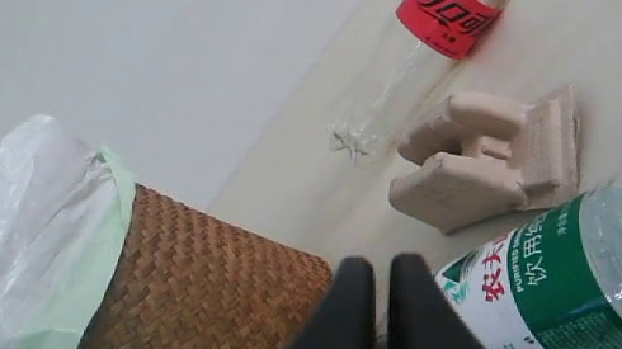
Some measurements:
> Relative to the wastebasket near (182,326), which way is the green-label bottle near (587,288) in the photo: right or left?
Right.
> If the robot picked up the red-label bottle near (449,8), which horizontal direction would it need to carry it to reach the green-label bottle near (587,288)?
Right.
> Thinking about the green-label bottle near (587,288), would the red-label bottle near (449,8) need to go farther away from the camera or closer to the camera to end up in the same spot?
Closer.
